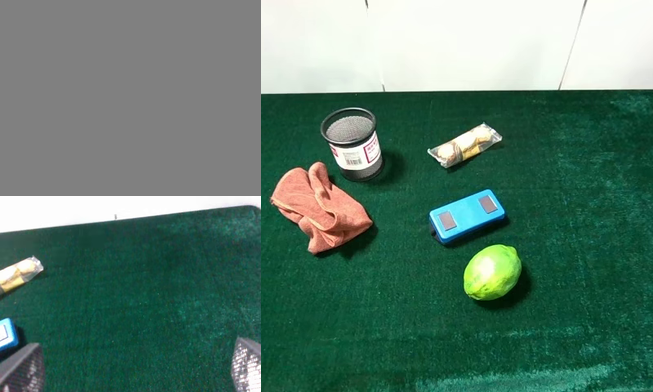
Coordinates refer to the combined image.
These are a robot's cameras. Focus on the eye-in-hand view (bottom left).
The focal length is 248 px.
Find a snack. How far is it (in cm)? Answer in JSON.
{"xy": [18, 274], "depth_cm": 53.8}
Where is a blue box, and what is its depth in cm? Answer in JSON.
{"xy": [6, 335], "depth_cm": 42.5}
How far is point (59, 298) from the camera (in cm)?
50.3
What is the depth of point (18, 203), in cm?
63.6
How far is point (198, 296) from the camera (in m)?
0.48
